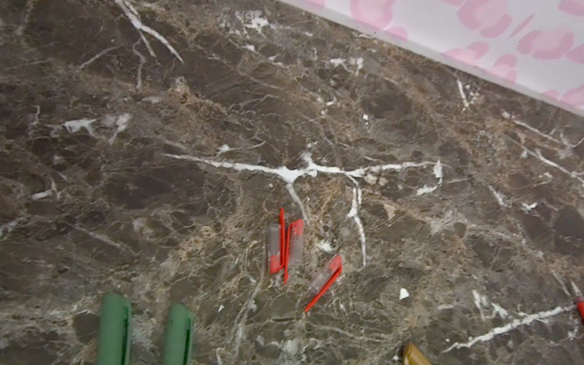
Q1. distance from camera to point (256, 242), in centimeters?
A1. Around 28.3 centimetres.

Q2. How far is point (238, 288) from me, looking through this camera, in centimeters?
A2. Approximately 26.4 centimetres.

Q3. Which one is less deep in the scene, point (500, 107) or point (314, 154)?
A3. Point (314, 154) is nearer the lens.

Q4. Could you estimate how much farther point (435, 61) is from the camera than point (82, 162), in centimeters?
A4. 17.8 centimetres.

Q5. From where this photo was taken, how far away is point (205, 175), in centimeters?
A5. It's roughly 29.4 centimetres from the lens.

